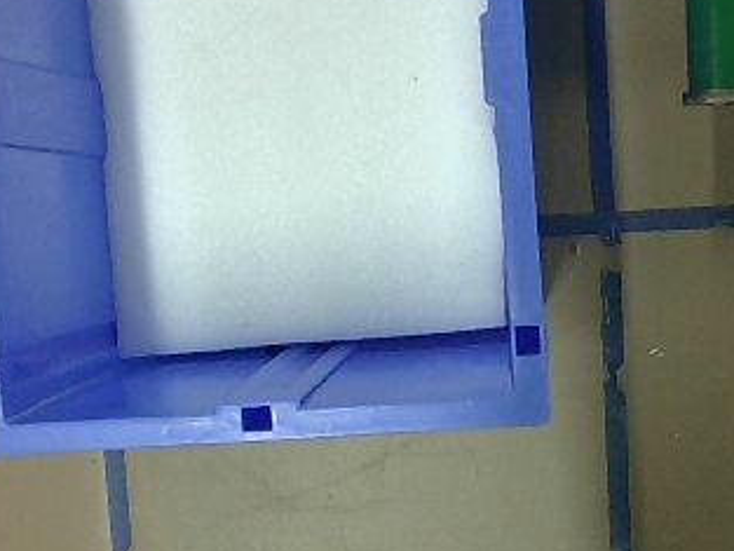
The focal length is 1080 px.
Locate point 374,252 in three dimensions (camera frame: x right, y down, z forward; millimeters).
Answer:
(3, -10, 474)

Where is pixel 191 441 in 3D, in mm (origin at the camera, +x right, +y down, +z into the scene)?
(-61, 58, 382)

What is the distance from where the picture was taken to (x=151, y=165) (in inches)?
19.08

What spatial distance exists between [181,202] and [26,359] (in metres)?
0.10

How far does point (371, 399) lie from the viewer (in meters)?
0.38

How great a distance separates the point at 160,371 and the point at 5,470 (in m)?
0.13

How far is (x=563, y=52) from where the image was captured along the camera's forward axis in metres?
0.49

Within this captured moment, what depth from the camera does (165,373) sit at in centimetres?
47.0

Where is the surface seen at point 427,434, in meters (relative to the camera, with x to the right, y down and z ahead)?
(0.029, 0.076, 0.512)

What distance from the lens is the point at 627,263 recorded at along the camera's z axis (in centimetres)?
49.1

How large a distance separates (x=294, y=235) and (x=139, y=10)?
4.60 inches

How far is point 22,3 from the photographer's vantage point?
43.0 centimetres

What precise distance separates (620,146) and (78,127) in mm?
235

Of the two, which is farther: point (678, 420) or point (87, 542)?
point (87, 542)

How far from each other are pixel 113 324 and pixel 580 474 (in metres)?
0.22

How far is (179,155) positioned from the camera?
483 millimetres

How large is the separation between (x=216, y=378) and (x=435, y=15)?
0.18m

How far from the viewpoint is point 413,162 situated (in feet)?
1.54

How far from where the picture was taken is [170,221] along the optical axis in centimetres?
48.5

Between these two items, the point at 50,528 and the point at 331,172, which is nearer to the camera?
the point at 331,172

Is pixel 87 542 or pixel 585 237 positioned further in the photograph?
pixel 87 542
